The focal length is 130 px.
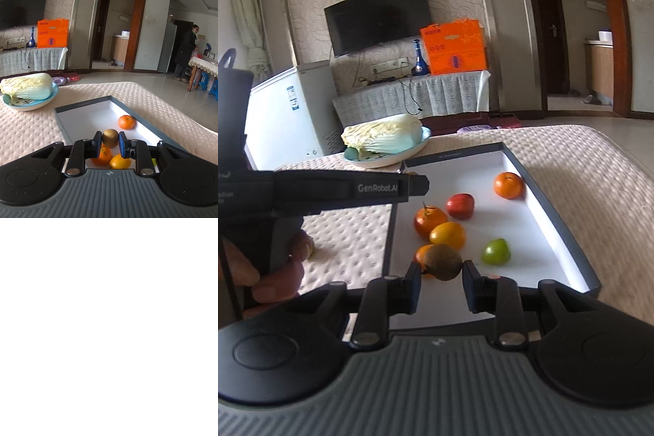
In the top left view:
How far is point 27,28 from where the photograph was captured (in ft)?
4.264

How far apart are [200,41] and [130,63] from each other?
2777mm

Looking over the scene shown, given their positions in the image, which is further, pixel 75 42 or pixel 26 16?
pixel 75 42

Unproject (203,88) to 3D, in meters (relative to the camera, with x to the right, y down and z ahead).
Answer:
(2.606, -0.547, 2.671)

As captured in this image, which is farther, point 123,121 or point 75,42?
point 75,42

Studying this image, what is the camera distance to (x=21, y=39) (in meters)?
1.350

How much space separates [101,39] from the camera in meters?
3.129

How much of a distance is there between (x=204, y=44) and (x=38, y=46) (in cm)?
444.1

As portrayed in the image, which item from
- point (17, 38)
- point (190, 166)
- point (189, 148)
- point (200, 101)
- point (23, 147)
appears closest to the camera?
point (190, 166)

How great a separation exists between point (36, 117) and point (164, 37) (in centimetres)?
335.1

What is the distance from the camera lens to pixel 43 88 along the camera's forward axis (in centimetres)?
33.9

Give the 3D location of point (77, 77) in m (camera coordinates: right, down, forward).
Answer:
(-0.478, -0.477, 1.839)

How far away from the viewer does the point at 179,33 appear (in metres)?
3.211

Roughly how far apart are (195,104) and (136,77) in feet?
4.252

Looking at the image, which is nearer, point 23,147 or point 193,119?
point 23,147

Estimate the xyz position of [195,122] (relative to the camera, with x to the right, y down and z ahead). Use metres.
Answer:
(0.320, 0.053, 0.383)

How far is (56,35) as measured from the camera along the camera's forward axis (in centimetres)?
129.3

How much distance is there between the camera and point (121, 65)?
3.093 m

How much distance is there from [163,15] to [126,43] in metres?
1.218

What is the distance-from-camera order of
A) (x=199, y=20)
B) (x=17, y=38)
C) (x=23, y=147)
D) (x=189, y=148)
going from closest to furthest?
1. (x=23, y=147)
2. (x=189, y=148)
3. (x=17, y=38)
4. (x=199, y=20)

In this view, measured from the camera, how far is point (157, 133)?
10.40 inches

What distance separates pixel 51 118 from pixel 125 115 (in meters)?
0.194

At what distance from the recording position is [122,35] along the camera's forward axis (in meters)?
2.912
